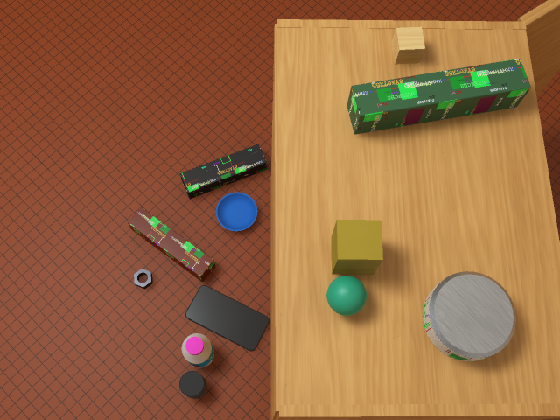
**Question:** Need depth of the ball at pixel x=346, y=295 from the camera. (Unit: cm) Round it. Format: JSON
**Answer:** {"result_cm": 62}

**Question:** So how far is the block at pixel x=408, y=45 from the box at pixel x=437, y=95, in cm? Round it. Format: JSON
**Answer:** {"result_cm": 8}

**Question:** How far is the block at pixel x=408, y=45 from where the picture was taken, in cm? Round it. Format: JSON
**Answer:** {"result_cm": 73}

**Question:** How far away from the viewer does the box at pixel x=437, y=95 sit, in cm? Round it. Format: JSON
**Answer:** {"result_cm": 69}

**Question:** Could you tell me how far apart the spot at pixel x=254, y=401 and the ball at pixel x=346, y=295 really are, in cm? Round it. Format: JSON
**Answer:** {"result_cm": 62}

